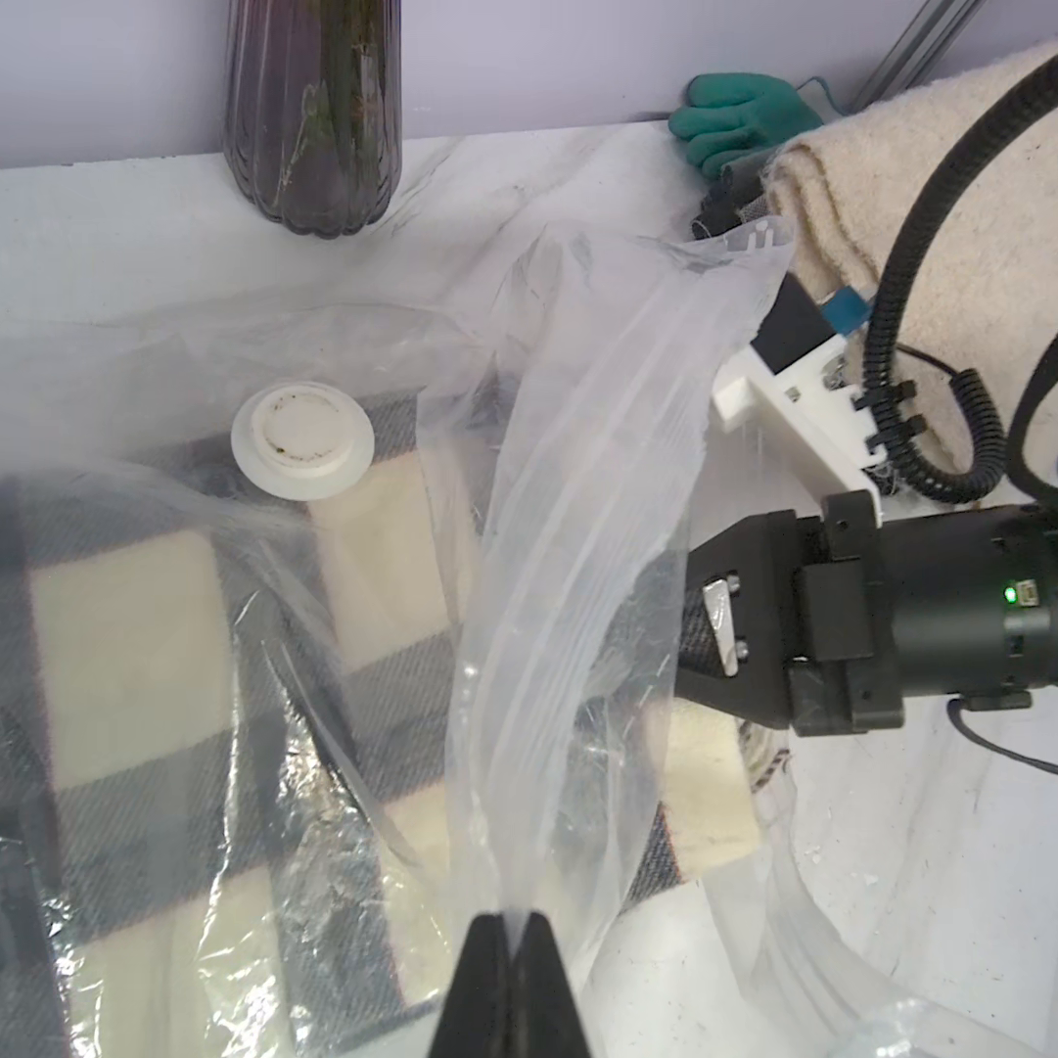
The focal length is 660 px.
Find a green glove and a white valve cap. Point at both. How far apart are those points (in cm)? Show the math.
Green glove: at (742, 112), depth: about 55.0 cm
White valve cap: at (299, 434), depth: about 32.6 cm
Offset across the image: about 42.1 cm
Depth offset = 55.0 - 32.6 = 22.4 cm
Straight-line distance = sqrt(offset across the image^2 + depth offset^2) = sqrt(42.1^2 + 22.4^2) = 47.7 cm
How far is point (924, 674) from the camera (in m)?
0.20
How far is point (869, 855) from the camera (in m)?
0.37
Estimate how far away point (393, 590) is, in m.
0.34
